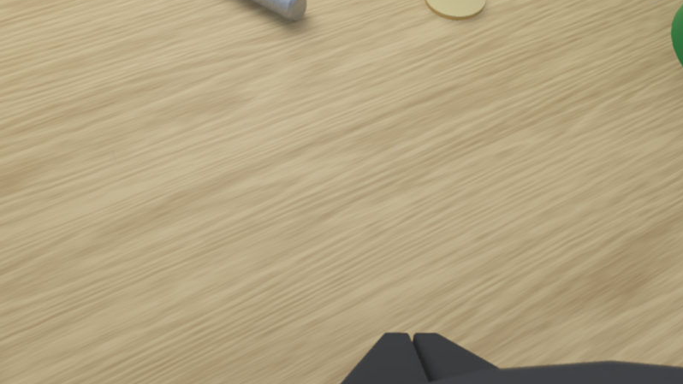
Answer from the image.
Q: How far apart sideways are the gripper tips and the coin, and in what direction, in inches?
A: The horizontal offset in the image from the tool tip to the coin is 1.1 inches to the right.
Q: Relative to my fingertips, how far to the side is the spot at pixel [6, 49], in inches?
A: The horizontal offset in the image from the tool tip to the spot at pixel [6, 49] is 5.7 inches to the left.
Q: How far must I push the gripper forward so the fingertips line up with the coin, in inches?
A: The gripper's remaining advance to be level with the coin is 3.4 inches.
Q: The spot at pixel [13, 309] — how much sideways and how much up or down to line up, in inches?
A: The gripper is lined up with the spot at pixel [13, 309] once it moves 4.2 inches to the left and 0.3 inches up.
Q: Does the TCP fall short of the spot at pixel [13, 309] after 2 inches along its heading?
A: no
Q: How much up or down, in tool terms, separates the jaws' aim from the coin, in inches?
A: The gripper's vertical error to the coin, expressed in its own frame, is 4.2 inches up.
